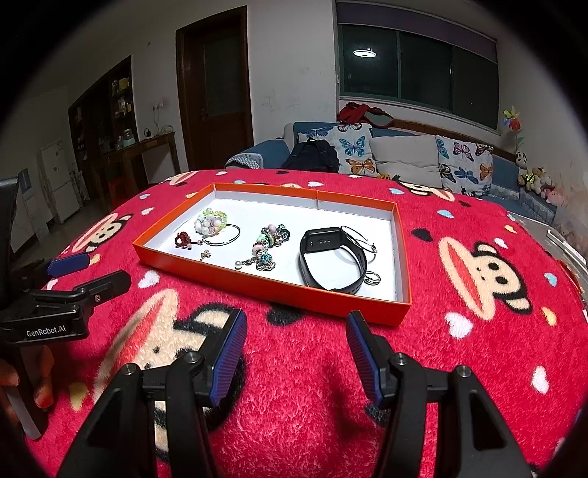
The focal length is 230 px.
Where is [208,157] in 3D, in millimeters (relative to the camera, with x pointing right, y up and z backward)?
(-1016, 1137, -2354)

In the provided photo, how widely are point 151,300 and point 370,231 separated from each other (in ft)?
0.893

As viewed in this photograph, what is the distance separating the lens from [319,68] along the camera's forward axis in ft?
4.801

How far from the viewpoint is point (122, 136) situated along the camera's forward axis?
1.827 metres

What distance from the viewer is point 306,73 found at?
151.5cm

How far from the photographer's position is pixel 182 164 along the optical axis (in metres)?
2.283

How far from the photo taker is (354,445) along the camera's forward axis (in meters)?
0.096

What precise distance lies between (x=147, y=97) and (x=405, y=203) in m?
3.054

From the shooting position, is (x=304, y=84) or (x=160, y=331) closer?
(x=160, y=331)

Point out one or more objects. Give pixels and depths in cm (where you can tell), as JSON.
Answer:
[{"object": "black smart band", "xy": [331, 257]}, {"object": "wire hoop", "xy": [239, 231]}, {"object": "small gold charm", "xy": [205, 255], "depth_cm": 24.7}, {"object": "red charm", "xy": [182, 240], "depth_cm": 25.7}, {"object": "multicolour bead bracelet", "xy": [268, 244]}, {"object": "orange tray", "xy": [257, 285], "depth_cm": 18.5}]

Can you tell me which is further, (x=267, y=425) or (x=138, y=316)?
(x=138, y=316)

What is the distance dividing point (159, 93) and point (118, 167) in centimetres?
99.3

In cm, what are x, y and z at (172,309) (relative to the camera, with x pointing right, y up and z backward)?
(-11.5, -5.1, -18.6)

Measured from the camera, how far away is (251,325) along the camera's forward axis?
174mm

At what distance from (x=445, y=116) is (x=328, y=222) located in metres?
2.636

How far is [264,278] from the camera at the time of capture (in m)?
0.177

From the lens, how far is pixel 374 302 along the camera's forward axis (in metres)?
0.158

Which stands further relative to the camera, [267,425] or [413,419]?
[267,425]
